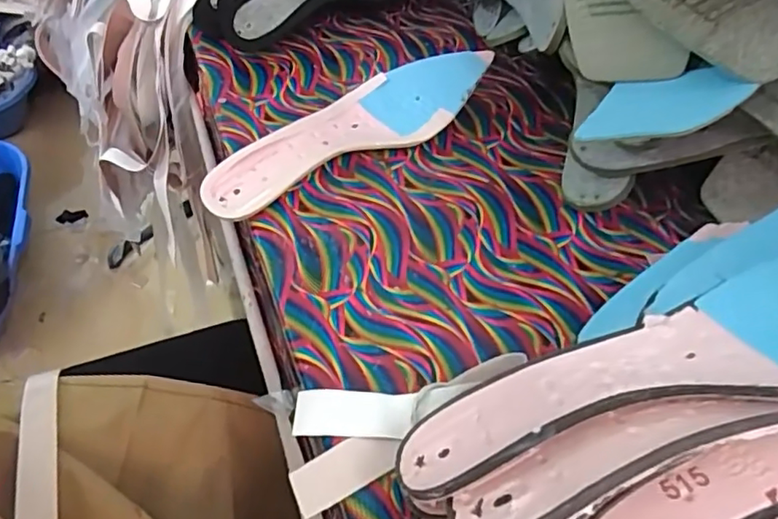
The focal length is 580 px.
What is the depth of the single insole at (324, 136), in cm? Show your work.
Edge pixels: (199, 192), (488, 68)
Physical size ≈ 24.3 cm
Apparent size = √((488 − 199)² + (192 − 68)²) = 314 px
Depth = focal length × physical size / apparent size = 580 × 24.3 / 314 = 44.9 cm
